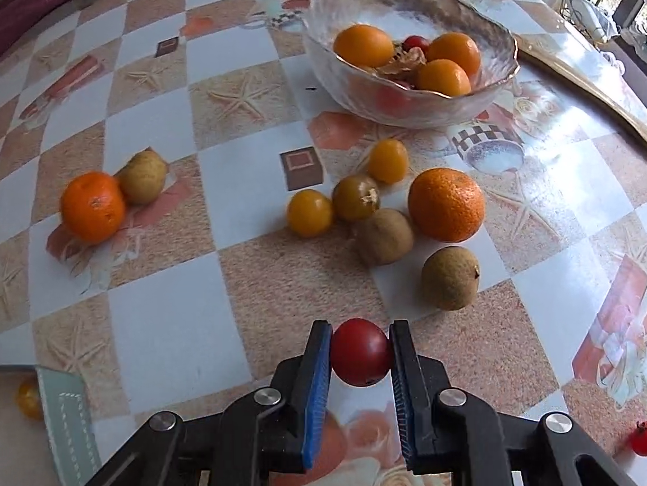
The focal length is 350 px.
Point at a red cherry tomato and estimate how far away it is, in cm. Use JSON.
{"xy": [359, 345], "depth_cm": 11.1}
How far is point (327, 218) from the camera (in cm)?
15.4
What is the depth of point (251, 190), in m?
0.17
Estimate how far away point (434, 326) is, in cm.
15.2
